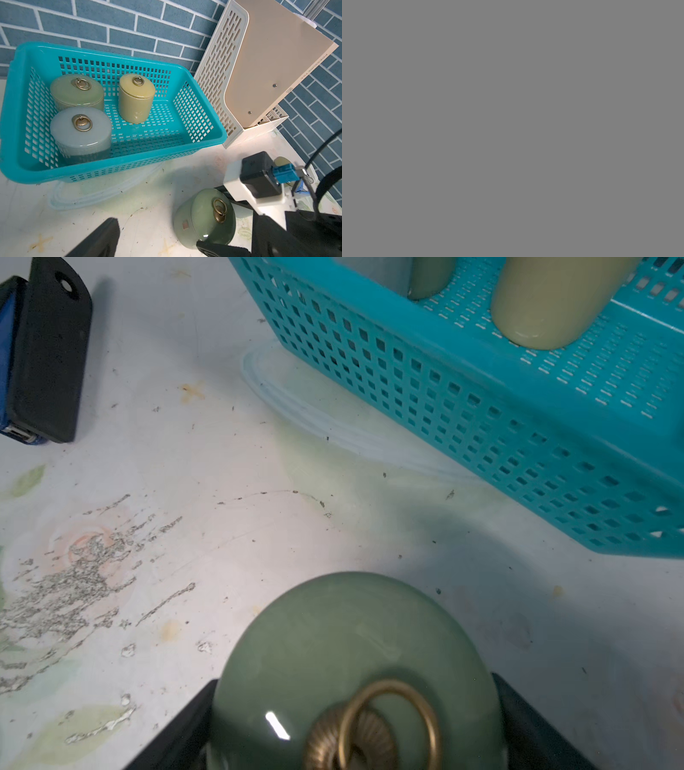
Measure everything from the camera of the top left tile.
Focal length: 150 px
Q1. Tell me which way, left or right, the TCP should go for the taller yellow canister at (136, 98).
A1. left

Q2. How far to the side of the end effector does the grey-white canister at (81, 132) lie in m? Just the number. Count right as positive.
A2. -0.159

Q3. Q: fingertip offset to the pale green canister at (77, 91) in gripper frame in m? Just the number. Count right and down and forward as positive.
A3. [-0.193, -0.038, 0.199]

Q4. you need to point at the taller yellow canister at (136, 98) - up or down in your camera picture?
A4. up

